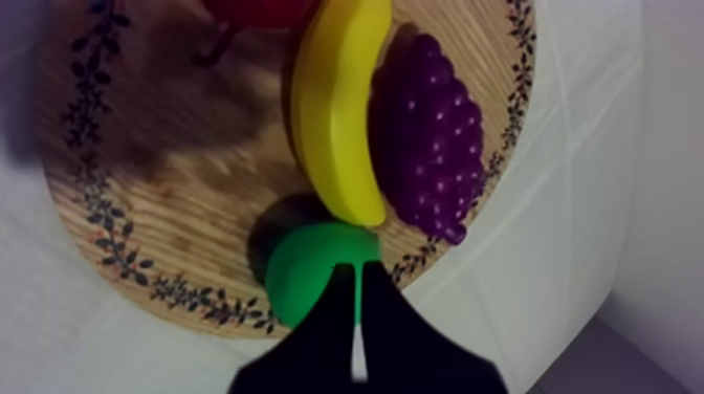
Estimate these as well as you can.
How far is the green pear at column 308, row 266 from where the picture was taken in millimetres? Leave out the unit.
Answer: 220
How far is the round wooden board at column 158, row 178 from where the picture was taken in millimetres? Leave out the unit.
Answer: 195
How far is the yellow banana at column 335, row 116 from where the picture was taken in millimetres? Leave out the unit.
Answer: 198
How far is the purple grapes at column 435, row 148 from where the picture was taken in millimetres? Leave out the unit.
Answer: 227
How far is the surface at column 184, row 126 from where the picture was taken in millimetres? Leave out the unit.
Answer: 192
How far is the surface at column 378, row 148 from where the picture was taken in millimetres? Leave out the unit.
Answer: 246
Depth estimate for the surface at column 299, row 88, please. [millimetres] Leave out the unit.
Answer: 198
